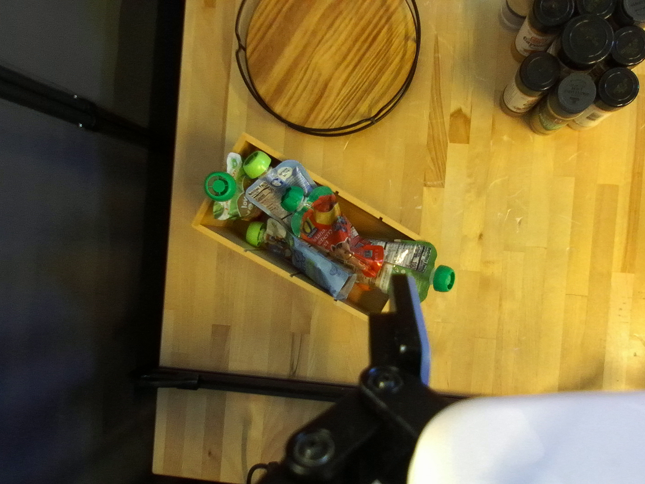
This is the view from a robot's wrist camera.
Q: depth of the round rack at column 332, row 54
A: 63.3 centimetres
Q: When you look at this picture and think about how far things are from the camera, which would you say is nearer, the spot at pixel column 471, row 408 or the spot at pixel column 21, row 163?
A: the spot at pixel column 471, row 408
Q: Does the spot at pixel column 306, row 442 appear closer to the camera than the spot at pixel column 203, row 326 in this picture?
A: yes
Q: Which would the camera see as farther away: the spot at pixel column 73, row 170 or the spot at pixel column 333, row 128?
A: the spot at pixel column 73, row 170
